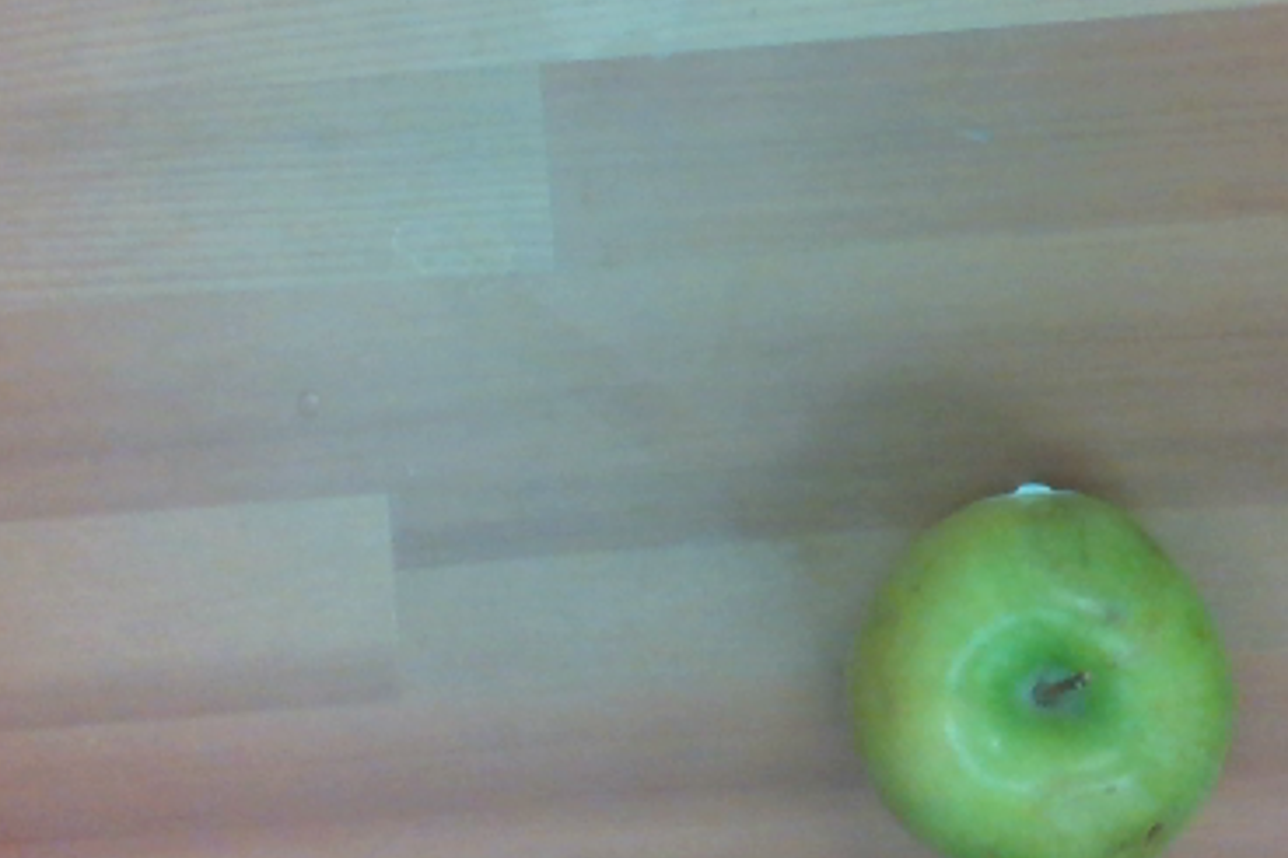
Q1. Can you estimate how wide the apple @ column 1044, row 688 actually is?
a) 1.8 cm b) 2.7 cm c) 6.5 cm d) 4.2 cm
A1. c

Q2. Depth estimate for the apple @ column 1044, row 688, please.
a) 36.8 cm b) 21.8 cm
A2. a

